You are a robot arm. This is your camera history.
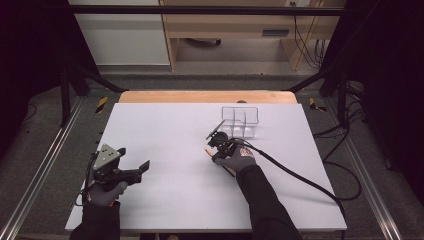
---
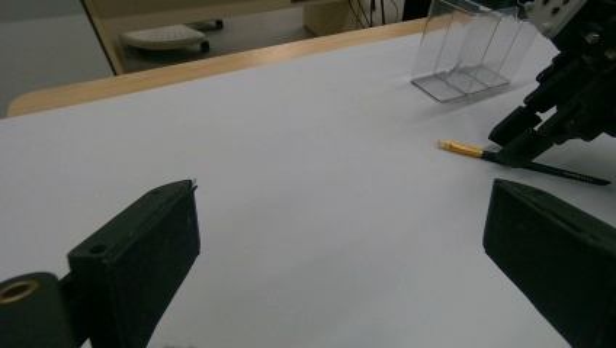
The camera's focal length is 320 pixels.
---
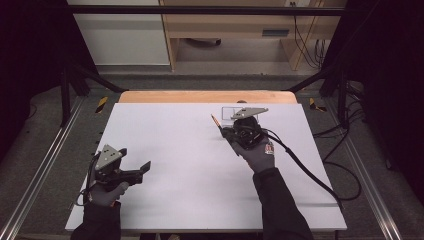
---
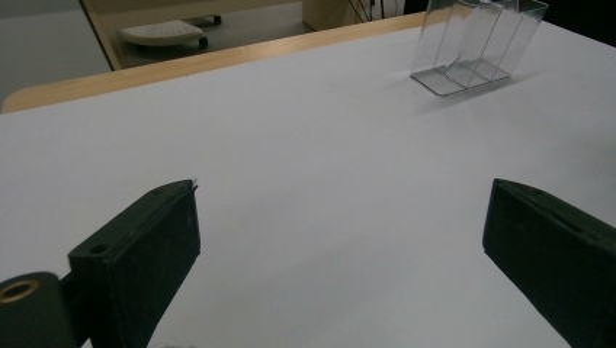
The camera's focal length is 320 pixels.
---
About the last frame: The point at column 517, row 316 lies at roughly 19 cm from the camera.
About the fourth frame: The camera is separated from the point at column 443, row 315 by 19 cm.
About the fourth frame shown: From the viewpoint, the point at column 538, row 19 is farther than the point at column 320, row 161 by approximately 6 cm.
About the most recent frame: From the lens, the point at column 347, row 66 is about 42 cm away.
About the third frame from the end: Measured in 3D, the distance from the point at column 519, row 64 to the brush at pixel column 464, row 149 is 18 cm.
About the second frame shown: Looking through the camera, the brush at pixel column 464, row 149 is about 30 cm away.
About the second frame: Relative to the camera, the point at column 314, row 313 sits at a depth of 19 cm.
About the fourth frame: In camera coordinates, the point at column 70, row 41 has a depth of 113 cm.
